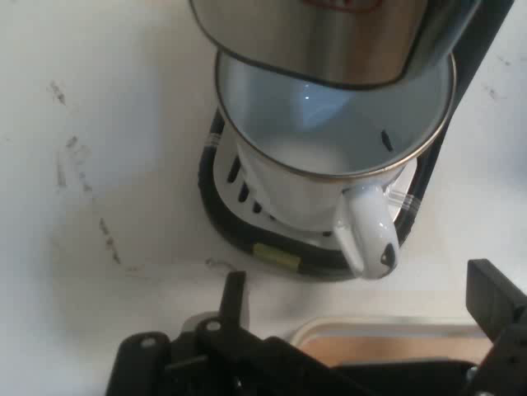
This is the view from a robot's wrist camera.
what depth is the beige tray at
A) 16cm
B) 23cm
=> B) 23cm
